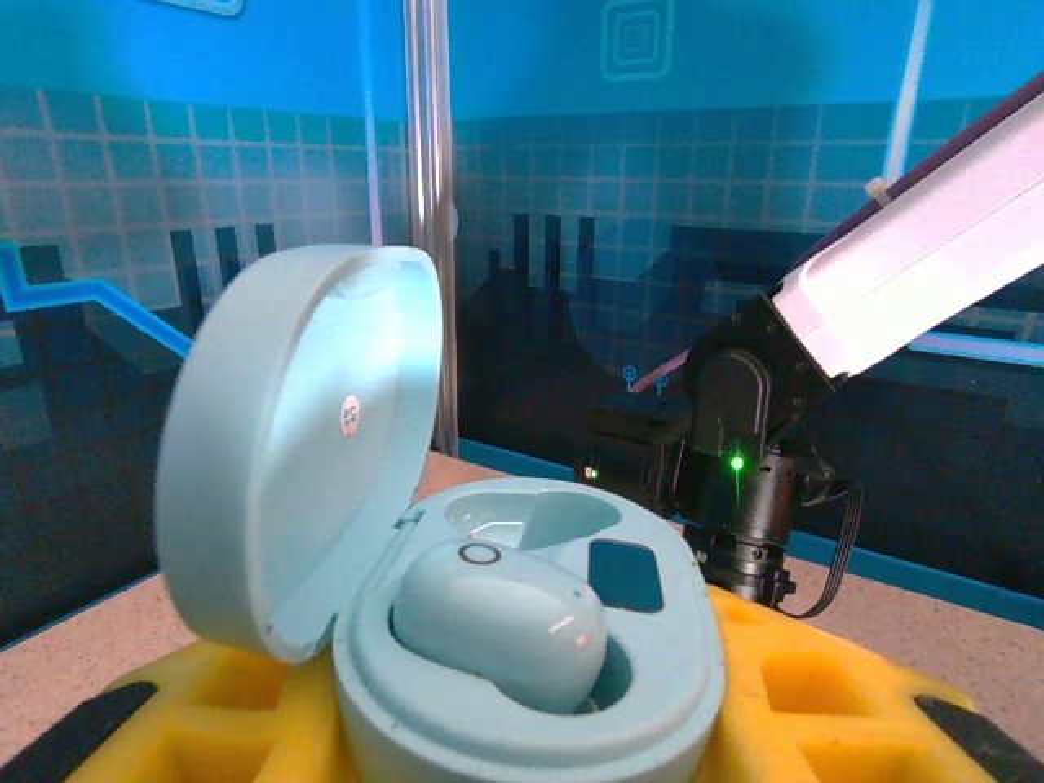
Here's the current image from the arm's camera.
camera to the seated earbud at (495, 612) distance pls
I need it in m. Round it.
0.06 m.
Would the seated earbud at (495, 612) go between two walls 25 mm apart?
Yes.
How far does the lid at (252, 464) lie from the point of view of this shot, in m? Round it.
0.06 m.
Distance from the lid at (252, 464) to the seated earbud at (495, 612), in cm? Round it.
3 cm.
